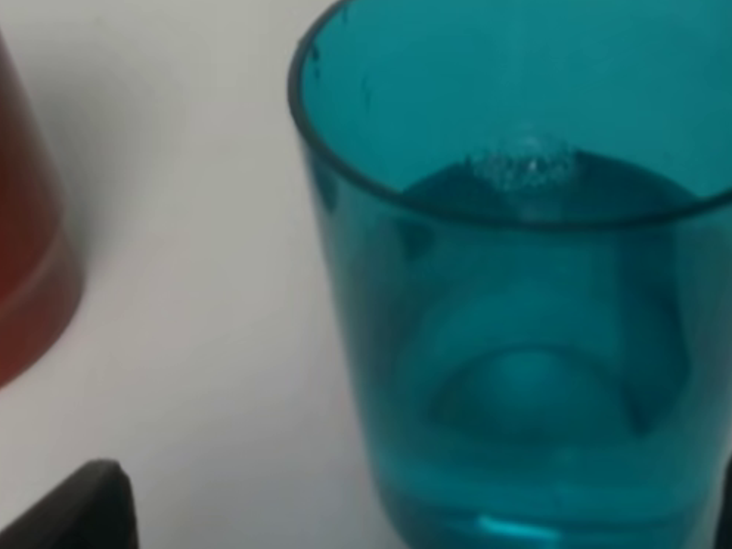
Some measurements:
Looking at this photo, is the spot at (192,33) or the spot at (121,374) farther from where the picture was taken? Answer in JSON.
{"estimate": "spot at (192,33)"}
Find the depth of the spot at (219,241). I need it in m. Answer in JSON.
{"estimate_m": 0.247}
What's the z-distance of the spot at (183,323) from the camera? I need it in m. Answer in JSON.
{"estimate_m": 0.227}
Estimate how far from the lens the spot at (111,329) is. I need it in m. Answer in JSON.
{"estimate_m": 0.228}
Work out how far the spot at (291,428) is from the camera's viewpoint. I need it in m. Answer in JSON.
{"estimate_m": 0.201}
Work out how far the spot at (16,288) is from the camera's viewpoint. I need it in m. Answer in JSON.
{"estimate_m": 0.212}
